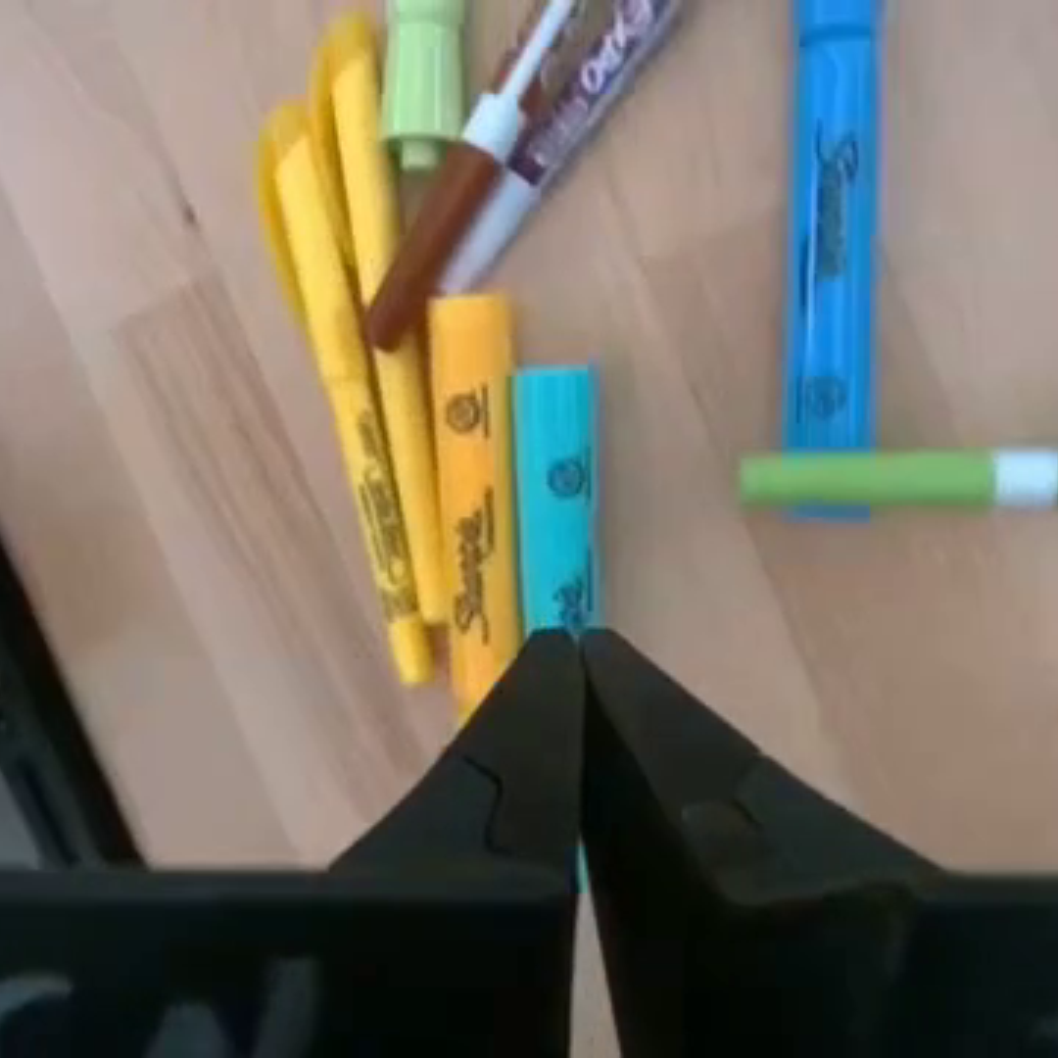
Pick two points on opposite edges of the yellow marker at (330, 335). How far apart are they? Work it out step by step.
Real span ≈ 13.6 cm
Edges: (274, 111), (417, 681)
Span in the image = √((417 - 274)² + (681 - 111)²) = 588 px
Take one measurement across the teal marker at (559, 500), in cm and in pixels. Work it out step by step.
Real span ≈ 1.7 cm
Edges: (519, 502), (595, 500)
Span in the image = √((595 - 519)² + (502 - 500)²) = 76 px
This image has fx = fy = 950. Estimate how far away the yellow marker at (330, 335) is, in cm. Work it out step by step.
Distance = focal length · real span / span in the image = 950 · 13.6 / 588 = 22.0 cm
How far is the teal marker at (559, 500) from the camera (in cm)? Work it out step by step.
Distance = focal length · real span / span in the image = 950 · 1.7 / 76 = 21.2 cm
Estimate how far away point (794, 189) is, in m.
0.188
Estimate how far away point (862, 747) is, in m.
0.214
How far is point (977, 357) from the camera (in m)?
0.195
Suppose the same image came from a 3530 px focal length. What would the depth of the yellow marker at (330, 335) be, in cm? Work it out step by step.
Distance = focal length · real span / span in the image = 3530 · 13.6 / 588 = 81.6 cm
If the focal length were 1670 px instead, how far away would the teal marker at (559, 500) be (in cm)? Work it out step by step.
Distance = focal length · real span / span in the image = 1670 · 1.7 / 76 = 37.4 cm
